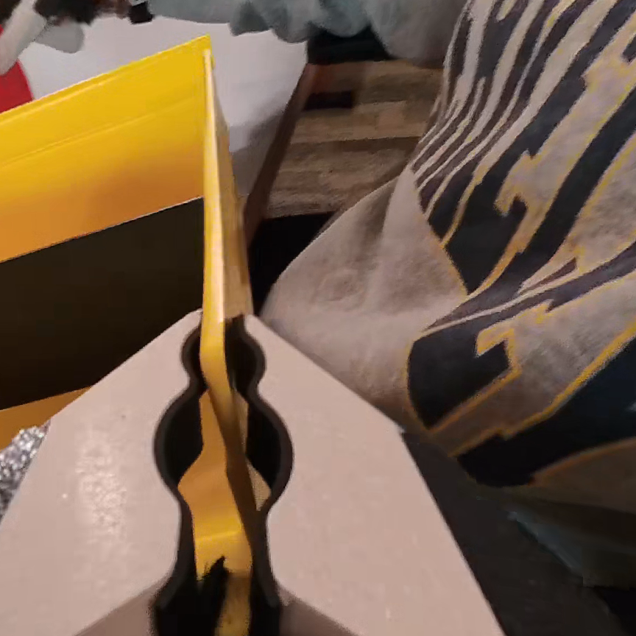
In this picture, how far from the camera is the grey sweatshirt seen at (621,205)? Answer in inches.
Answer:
7.9 inches
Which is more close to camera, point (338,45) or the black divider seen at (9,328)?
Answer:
the black divider seen at (9,328)
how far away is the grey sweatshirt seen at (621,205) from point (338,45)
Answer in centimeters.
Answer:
42.3 centimeters
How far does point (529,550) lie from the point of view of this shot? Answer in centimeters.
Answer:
7.9 centimeters
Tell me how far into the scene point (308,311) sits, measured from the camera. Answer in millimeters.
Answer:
376 millimeters
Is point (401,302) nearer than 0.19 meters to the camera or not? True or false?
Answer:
false
